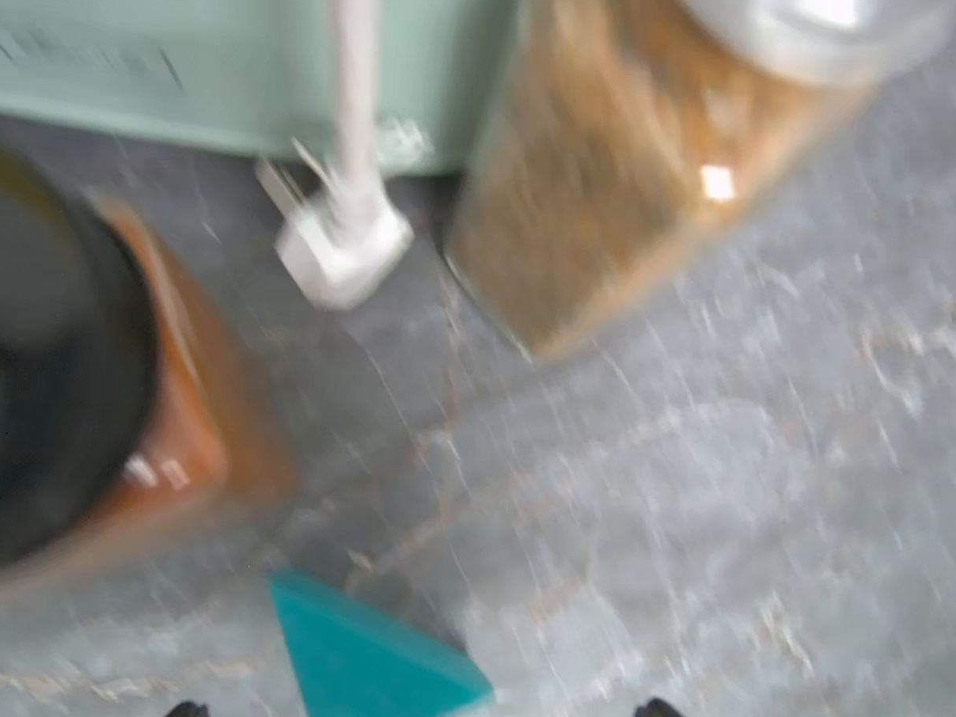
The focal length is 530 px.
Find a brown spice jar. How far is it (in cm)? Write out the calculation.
Pixel: (641, 136)
Endpoints: (521, 29), (712, 237)
Size in the image = sqrt((712 - 521)**2 + (237 - 29)**2) = 282 px
True size ~ 4.3 cm
Distance from the camera = focal length * true size / size in the image = 530 * 4.3 / 282 = 8.1 cm
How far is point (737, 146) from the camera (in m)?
0.076
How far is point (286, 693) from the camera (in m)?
0.145
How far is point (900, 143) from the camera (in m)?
0.184
